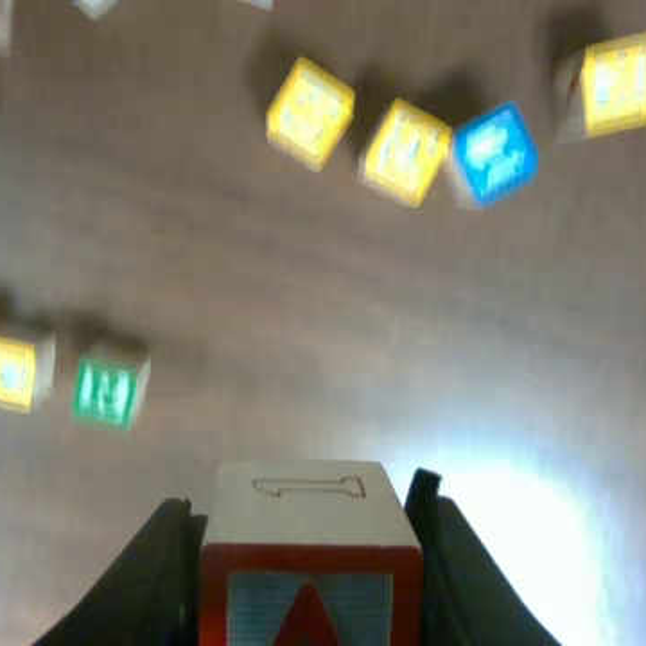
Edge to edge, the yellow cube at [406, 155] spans 32 millimeters.
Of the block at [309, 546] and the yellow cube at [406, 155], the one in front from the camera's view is the block.
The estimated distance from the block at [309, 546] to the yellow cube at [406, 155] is 228 millimeters.
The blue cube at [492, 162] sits 267 millimeters from the camera.
